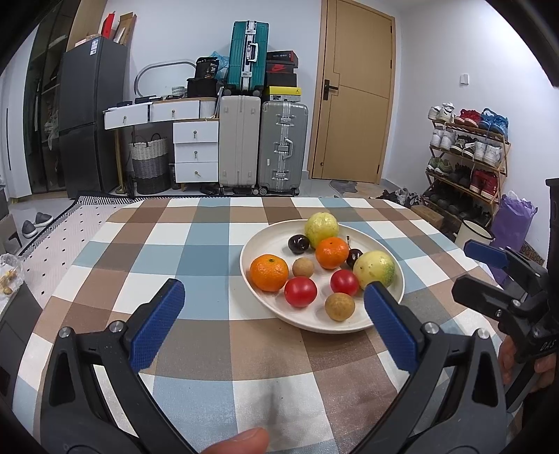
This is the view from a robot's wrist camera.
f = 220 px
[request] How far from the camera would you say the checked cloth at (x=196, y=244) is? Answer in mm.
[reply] 343 millimetres
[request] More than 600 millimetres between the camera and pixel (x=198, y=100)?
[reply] Yes
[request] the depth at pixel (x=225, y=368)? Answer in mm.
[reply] 166 millimetres
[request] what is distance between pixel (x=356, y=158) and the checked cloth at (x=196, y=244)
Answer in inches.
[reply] 100.2 inches
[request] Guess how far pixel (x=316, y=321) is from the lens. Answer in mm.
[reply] 222 millimetres
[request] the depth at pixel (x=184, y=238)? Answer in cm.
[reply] 35.5 centimetres
